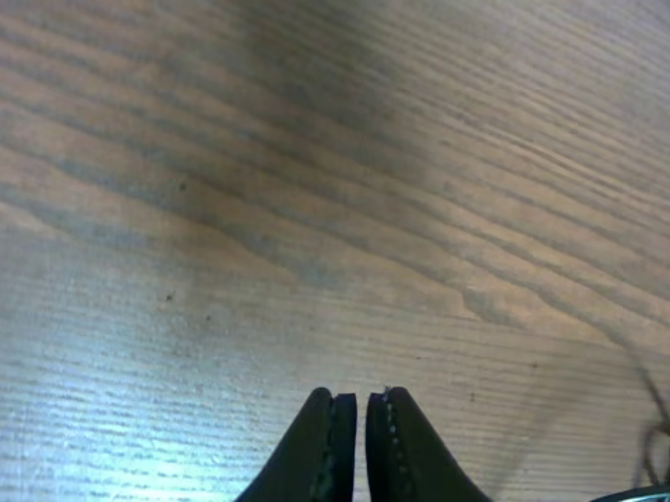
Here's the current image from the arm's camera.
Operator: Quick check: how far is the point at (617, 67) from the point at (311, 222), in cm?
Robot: approx 19.7 centimetres
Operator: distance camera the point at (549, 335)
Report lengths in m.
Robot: Somewhere near 0.225 metres.
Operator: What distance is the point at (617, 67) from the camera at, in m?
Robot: Depth: 0.243 metres.
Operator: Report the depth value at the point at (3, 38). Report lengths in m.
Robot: I'd say 0.160 metres.
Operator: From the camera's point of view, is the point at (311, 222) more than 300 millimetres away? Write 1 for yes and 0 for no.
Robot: 0
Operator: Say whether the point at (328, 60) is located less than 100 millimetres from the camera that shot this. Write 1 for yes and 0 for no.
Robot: 0
